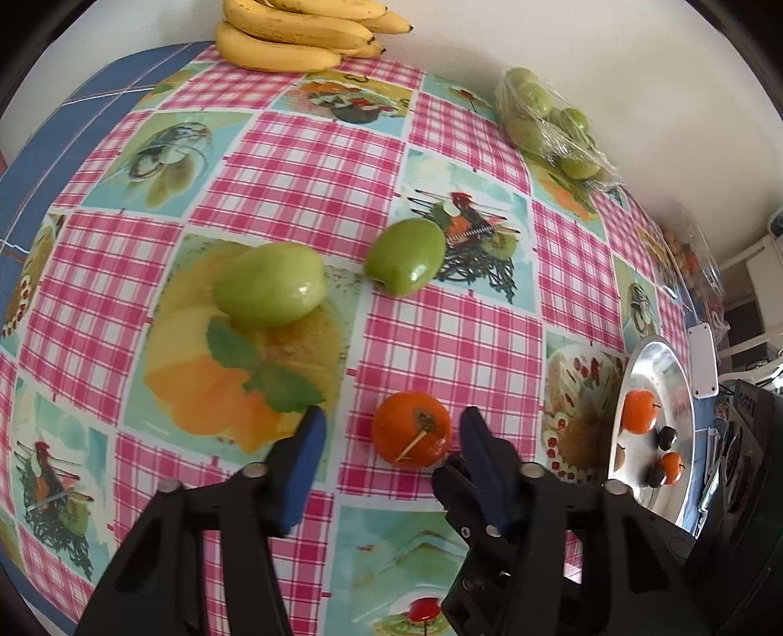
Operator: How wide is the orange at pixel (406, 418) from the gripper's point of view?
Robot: 0.035 m.
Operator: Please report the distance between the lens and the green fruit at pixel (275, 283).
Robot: 0.119 m.
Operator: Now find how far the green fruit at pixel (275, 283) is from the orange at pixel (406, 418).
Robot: 0.079 m.
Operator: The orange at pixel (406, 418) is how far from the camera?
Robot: 0.123 m.
